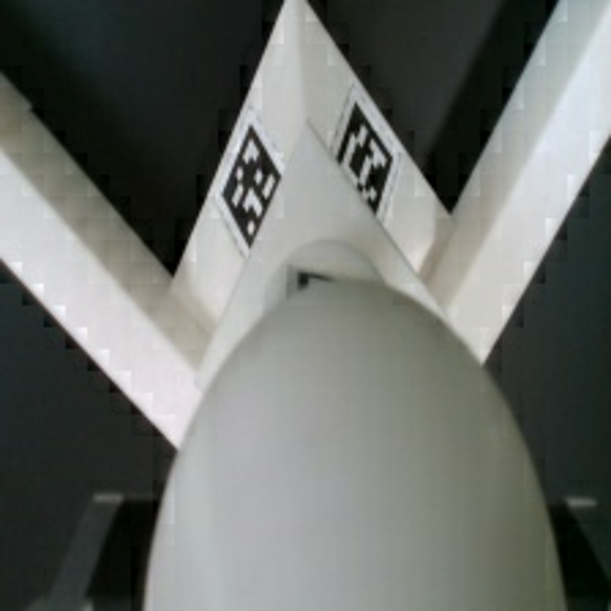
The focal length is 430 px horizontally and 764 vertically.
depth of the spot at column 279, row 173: 16.5 centimetres
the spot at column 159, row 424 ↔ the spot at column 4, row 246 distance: 6.3 centimetres
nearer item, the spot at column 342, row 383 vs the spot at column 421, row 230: the spot at column 342, row 383
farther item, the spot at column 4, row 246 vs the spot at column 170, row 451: the spot at column 170, row 451
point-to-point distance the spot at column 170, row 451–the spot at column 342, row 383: 16.5 centimetres
